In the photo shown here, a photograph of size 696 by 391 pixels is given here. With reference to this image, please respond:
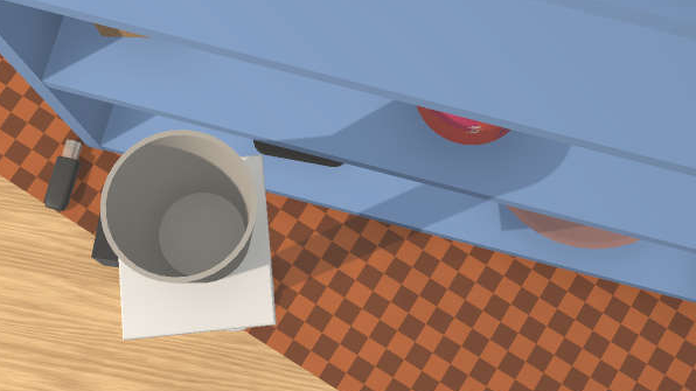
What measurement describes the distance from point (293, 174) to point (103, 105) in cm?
15.8

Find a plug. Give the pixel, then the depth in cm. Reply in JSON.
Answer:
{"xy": [63, 176], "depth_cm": 94.5}

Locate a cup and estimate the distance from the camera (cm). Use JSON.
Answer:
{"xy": [180, 208], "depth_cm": 71.8}

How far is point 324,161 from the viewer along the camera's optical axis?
0.936 meters

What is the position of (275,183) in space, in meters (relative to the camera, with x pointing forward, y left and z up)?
(0.941, 0.058, 0.009)

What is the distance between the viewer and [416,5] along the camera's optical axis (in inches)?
23.70

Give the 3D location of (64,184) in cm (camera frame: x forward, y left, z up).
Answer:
(94.3, 22.5, 0.8)

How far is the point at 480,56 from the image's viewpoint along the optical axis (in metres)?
0.596

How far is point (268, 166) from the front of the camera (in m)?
0.944

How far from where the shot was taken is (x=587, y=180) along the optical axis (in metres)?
0.759

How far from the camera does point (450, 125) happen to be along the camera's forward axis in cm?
72.7

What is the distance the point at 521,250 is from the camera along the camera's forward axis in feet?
3.040

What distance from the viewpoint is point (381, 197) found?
3.074ft
